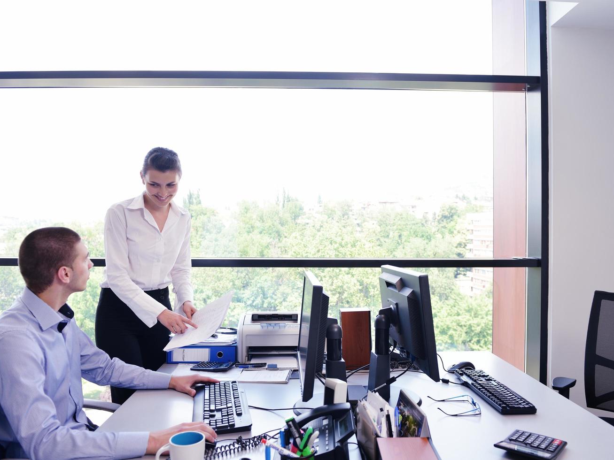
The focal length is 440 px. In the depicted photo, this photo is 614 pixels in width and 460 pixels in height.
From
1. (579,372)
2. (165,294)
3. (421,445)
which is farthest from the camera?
(579,372)

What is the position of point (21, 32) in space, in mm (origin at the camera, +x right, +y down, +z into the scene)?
(-1936, -1343, 3027)

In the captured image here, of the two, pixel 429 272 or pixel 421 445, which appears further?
pixel 429 272

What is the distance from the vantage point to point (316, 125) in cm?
294

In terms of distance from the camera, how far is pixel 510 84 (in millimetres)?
2855

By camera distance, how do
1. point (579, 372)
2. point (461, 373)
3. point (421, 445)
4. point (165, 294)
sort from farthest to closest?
point (579, 372) > point (165, 294) > point (461, 373) > point (421, 445)

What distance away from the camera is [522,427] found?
1406 millimetres

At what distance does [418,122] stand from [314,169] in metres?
0.78

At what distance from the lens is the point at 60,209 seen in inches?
117

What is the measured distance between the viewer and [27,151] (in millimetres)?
3002

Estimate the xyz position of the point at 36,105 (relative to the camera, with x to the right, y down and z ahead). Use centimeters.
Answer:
(-181, -83, 298)

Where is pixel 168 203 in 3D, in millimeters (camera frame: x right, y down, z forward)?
(-689, -134, 2199)

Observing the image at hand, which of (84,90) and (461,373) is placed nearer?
(461,373)

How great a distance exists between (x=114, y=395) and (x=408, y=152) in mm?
2222

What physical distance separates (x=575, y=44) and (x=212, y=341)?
2.87 metres

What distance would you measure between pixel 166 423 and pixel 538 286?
8.07 ft

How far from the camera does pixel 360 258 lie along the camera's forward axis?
2.87 metres

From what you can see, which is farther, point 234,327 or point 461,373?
point 234,327

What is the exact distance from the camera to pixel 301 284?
291 centimetres

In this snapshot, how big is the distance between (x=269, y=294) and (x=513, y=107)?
83.9 inches

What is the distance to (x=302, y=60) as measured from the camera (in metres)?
2.91

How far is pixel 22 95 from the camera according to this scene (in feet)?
9.84

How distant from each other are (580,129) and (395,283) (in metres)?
2.06
